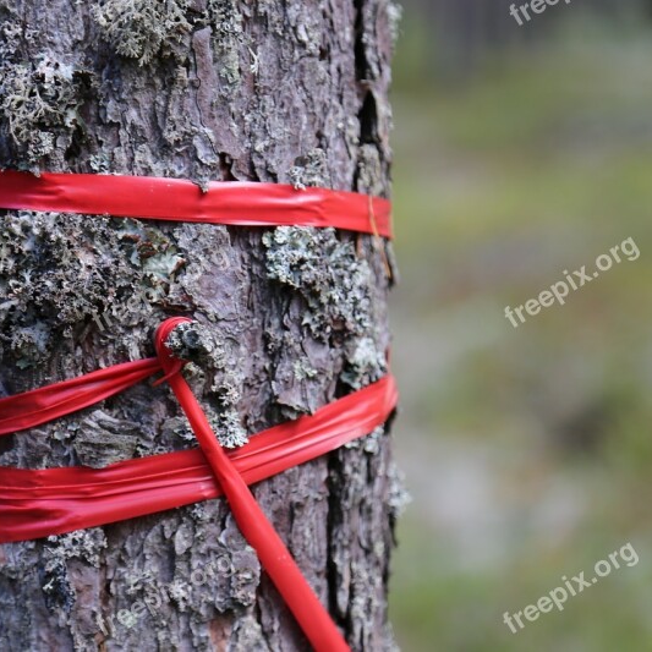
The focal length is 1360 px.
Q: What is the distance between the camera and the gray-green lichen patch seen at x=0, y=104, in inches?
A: Roughly 20 inches
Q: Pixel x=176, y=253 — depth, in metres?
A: Roughly 0.52 metres
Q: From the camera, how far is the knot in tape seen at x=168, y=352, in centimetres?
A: Roughly 52 centimetres
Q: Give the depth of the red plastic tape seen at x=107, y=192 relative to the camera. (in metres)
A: Roughly 0.52 metres
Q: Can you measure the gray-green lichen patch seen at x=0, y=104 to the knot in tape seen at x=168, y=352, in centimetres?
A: Roughly 11 centimetres
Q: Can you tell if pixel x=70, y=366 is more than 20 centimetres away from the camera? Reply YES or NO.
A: YES
